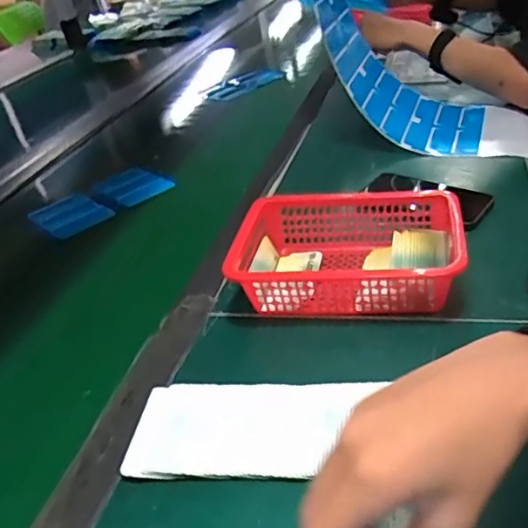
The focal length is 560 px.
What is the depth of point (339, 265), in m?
0.53
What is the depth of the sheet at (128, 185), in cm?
84.3
